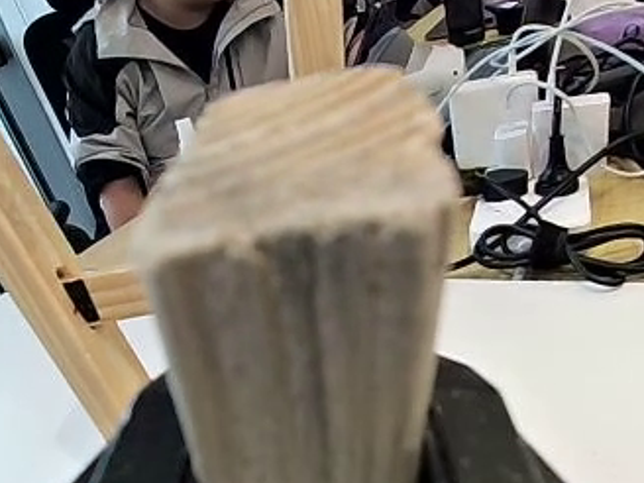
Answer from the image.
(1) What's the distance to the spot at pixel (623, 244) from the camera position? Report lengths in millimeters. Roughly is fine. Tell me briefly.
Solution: Estimated at 444 mm.
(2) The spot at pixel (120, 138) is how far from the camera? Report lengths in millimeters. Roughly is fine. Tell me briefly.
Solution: I'd estimate 1064 mm.
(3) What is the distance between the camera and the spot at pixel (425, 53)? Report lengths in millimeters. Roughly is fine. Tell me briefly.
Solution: About 676 mm from the camera.
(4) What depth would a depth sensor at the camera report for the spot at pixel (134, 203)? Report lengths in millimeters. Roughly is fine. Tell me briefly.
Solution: Maybe 1079 mm.
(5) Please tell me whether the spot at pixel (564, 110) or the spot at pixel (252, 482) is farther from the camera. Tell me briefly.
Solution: The spot at pixel (564, 110) is deeper.
